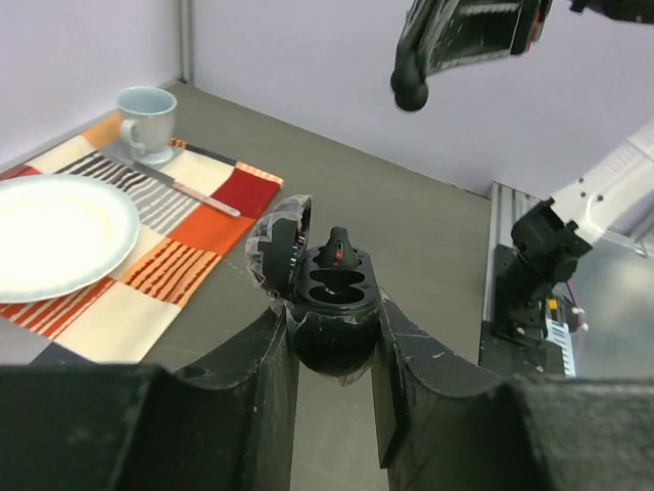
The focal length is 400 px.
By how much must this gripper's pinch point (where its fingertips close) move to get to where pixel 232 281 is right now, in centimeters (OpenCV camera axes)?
(-12.9, 2.7, 36.3)

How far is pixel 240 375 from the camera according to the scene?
7.1cm

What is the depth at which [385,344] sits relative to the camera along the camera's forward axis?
0.308ft

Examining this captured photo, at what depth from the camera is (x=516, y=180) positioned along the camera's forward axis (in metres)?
0.829

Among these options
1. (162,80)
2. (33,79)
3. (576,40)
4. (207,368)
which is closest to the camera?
(207,368)

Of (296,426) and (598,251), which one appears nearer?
(296,426)

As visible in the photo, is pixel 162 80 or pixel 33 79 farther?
pixel 162 80

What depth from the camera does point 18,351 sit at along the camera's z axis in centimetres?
39.1

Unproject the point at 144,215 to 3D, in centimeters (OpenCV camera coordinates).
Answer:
(-26.2, -4.3, 55.4)

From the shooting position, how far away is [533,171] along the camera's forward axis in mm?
806

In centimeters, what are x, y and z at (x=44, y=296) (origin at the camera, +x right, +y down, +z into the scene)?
(-28.9, 5.0, 39.6)

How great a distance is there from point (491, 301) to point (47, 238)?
593 mm

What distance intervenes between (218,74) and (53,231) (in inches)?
21.65

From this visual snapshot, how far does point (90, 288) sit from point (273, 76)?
1.926 ft

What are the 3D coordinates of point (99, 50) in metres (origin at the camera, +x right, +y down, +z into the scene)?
(-0.399, -0.335, 0.676)

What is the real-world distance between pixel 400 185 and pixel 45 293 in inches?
22.60

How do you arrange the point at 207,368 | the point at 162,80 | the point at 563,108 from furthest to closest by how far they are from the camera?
the point at 162,80
the point at 563,108
the point at 207,368

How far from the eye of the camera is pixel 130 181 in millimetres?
596

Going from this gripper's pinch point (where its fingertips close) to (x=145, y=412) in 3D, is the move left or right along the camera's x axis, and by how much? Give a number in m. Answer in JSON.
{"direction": "left", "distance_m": 0.017}

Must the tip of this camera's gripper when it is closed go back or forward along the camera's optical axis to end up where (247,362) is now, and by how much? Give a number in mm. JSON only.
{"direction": "back", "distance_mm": 68}

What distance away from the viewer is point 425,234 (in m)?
0.668

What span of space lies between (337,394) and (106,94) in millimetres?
675

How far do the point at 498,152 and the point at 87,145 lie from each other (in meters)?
0.740

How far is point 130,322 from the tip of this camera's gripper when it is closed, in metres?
0.371

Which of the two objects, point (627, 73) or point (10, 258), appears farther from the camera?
point (627, 73)

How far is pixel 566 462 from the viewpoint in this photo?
0.029m

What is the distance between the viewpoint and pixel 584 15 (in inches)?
24.70
